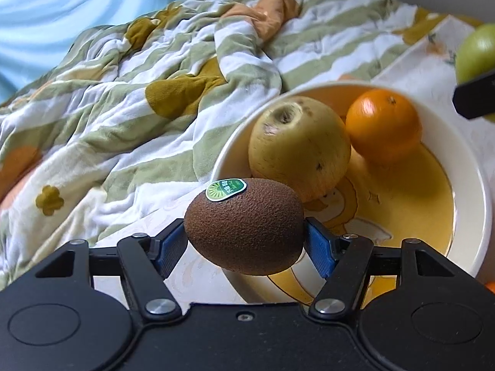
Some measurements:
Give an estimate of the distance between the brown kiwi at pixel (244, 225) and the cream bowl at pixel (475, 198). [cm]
16.2 cm
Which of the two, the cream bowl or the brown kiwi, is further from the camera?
the cream bowl
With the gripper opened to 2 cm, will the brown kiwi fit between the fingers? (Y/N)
N
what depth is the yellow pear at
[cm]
16.8 cm
